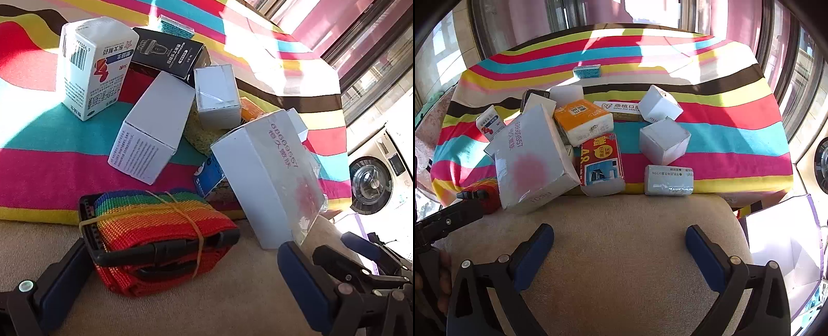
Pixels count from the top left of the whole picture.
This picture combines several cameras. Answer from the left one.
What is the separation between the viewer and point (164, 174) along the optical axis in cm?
15.8

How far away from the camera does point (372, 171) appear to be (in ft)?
4.633

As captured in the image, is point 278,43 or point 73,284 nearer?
point 73,284

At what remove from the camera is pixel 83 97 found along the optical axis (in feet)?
0.411

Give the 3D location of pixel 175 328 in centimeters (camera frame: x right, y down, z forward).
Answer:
(-1.4, 8.2, 9.1)

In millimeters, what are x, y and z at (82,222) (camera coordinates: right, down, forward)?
(-56, 25, 87)

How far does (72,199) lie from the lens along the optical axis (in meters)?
0.107

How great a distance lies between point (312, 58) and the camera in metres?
0.488

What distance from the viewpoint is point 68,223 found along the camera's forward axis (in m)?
0.098

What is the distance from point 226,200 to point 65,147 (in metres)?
0.125

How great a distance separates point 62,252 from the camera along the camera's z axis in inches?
3.45

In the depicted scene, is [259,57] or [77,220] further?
[259,57]

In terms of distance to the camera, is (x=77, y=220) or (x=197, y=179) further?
(x=197, y=179)

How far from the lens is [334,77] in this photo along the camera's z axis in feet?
1.503

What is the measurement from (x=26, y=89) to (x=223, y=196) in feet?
0.582

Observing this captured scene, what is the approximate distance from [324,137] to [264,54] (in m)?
0.239

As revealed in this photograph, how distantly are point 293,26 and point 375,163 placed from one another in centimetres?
125.3
